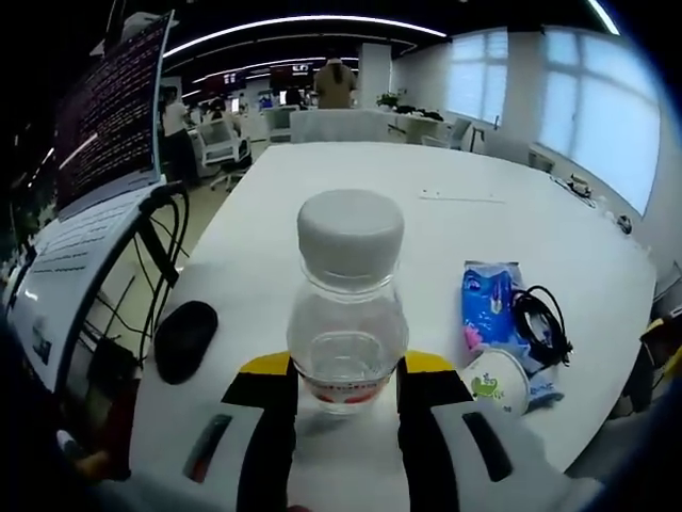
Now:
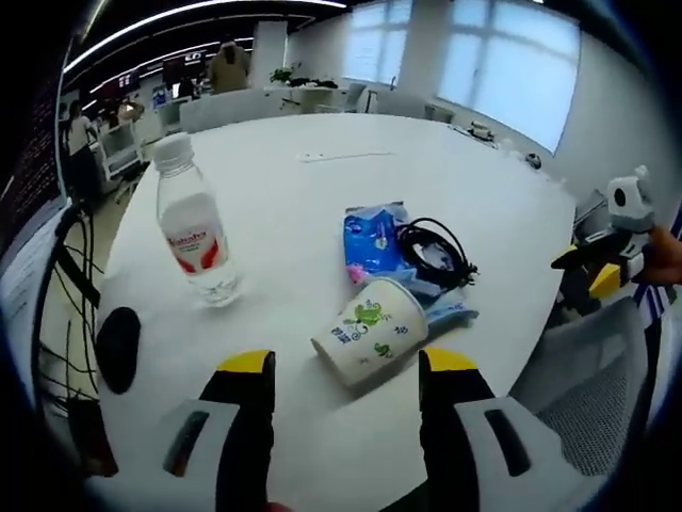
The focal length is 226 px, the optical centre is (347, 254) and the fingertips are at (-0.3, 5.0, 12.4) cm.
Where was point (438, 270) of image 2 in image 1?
[541, 345]
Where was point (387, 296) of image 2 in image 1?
[503, 372]
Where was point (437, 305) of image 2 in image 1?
[533, 382]
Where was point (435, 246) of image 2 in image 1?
[541, 317]
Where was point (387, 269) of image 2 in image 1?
[500, 338]
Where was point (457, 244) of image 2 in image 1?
[560, 318]
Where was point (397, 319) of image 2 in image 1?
[507, 398]
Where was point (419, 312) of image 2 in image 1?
[526, 393]
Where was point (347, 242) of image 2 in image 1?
[465, 299]
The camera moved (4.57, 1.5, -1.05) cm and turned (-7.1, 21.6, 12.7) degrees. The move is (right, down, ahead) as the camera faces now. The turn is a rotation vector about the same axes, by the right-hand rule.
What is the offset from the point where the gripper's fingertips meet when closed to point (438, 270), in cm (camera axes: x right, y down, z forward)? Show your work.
Same point in image 1: (541, 345)
Lens distortion: too large to triangulate
Estimated depth ~ 25.1 cm
Right of the camera ~ 10.7 cm
Down from the camera ~ 1.9 cm
From the fingertips = (right, down, depth) - fingertips = (10.7, 1.9, 25.1) - (-0.3, 5.0, 12.4) = (11.0, -3.1, 12.7) cm
Between the fingers? no
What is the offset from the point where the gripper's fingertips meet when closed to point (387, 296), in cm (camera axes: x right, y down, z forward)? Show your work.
Same point in image 1: (503, 372)
Lens distortion: too large to triangulate
Estimated depth ~ 17.6 cm
Right of the camera = (x - centre x) * depth / focal length = (387 - 347) * 17.6 / 226 = 3.1 cm
Down from the camera = (y - centre y) * depth / focal length = (296 - 254) * 17.6 / 226 = 3.3 cm
From the fingertips = (right, down, depth) - fingertips = (3.1, 3.3, 17.6) - (-0.3, 5.0, 12.4) = (3.4, -1.7, 5.2) cm
Between the fingers? no
